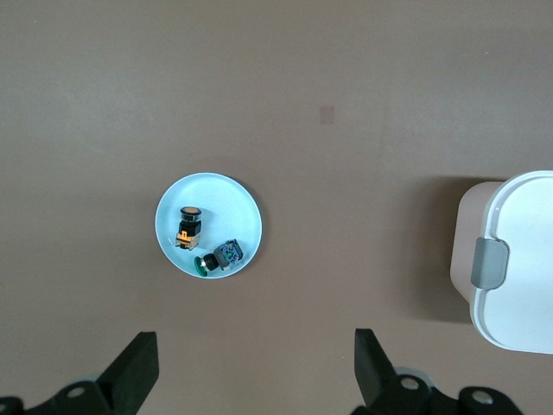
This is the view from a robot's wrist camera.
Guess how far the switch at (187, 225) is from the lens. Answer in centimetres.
54.9 cm

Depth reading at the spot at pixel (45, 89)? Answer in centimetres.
56.5 cm

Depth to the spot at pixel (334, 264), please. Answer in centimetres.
58.5 cm

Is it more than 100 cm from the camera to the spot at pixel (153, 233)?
no

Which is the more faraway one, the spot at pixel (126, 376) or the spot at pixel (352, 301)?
the spot at pixel (352, 301)

